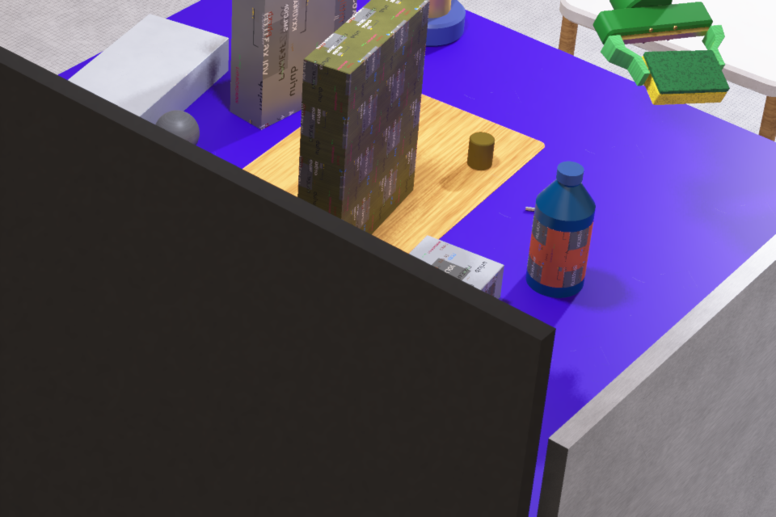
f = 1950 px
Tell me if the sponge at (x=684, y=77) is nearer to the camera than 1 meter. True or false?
False
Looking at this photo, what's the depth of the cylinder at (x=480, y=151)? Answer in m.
Roughly 2.44 meters
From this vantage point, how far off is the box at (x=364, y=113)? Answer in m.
Roughly 2.18 meters
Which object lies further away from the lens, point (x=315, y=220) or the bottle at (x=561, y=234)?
The bottle at (x=561, y=234)
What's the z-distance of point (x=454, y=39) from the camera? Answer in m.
Roughly 2.70 meters
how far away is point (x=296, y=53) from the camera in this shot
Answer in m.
Roughly 2.48 meters
